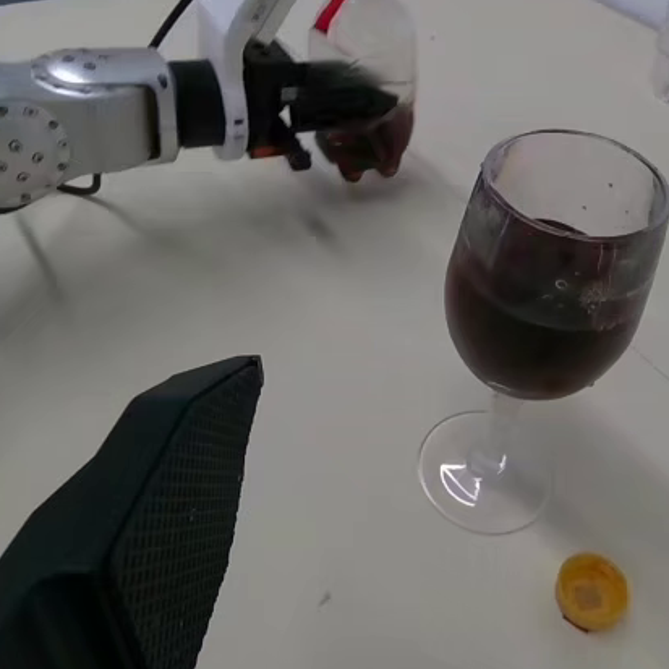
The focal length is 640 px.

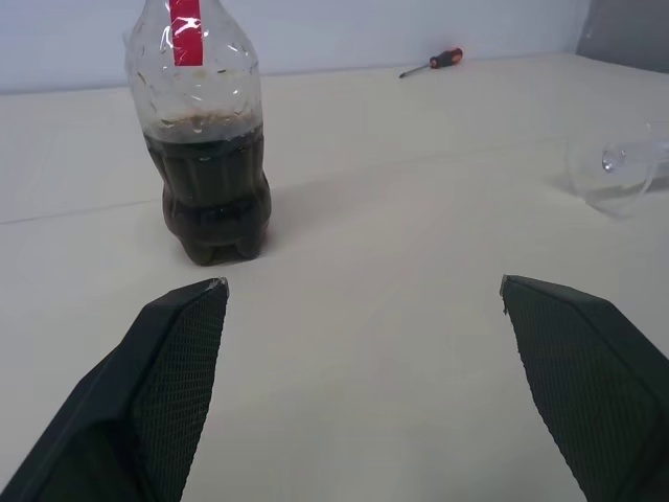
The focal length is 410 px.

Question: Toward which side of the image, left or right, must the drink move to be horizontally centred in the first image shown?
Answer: left

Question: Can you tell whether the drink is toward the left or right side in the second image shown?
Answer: left

